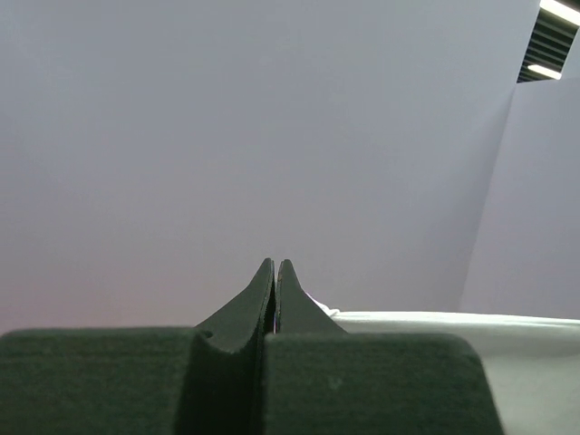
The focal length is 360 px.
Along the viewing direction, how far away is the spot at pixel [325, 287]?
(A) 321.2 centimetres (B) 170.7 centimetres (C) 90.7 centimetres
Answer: C
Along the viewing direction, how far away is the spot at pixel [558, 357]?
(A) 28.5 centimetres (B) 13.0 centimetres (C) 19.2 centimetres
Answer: A
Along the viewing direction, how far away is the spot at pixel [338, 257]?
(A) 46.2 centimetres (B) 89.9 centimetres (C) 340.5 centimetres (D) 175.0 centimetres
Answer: B
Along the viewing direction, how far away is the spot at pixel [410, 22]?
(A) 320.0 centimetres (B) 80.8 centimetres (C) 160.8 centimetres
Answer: B
